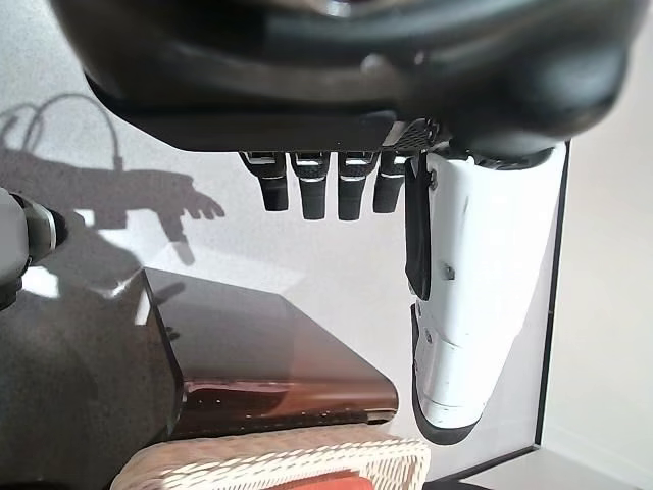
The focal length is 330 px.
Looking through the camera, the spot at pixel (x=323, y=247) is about 31 inches away.
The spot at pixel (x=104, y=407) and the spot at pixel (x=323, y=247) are 20 inches apart.
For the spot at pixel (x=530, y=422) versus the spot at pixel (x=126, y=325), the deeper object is the spot at pixel (x=530, y=422).
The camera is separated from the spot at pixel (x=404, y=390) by 38 inches.
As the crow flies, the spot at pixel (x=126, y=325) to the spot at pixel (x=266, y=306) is 9 inches.
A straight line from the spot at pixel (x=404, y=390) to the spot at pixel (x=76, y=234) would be 35 inches long.
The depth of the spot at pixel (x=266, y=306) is 23 inches.
